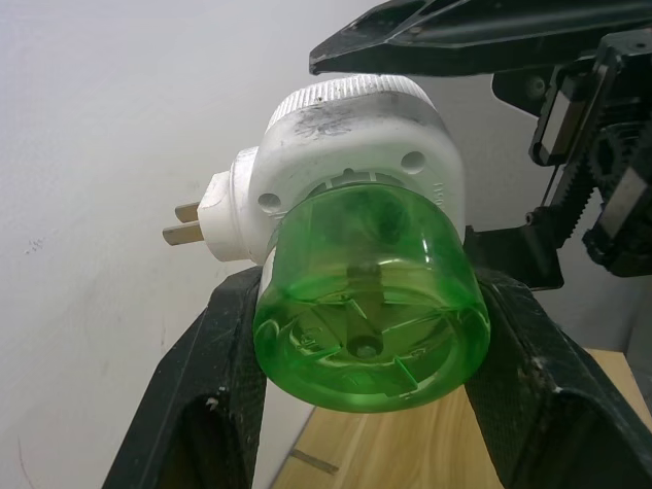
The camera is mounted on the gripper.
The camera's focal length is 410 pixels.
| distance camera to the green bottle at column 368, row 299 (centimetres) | 6.5 |
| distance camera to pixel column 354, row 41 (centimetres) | 8.5 |
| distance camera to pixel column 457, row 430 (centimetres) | 38.4 |
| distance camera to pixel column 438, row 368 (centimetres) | 7.3 |
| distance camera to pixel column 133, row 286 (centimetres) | 19.6 |
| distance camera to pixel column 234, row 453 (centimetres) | 6.3 |
